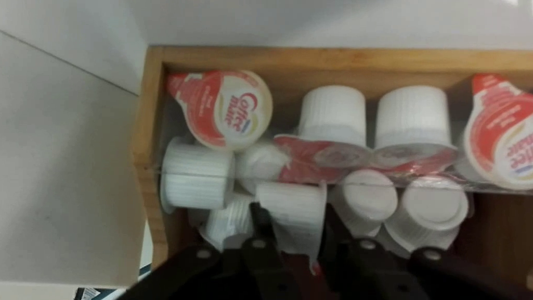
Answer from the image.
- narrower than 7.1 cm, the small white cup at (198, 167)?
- Yes.
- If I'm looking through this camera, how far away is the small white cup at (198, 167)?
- 14.9 cm.
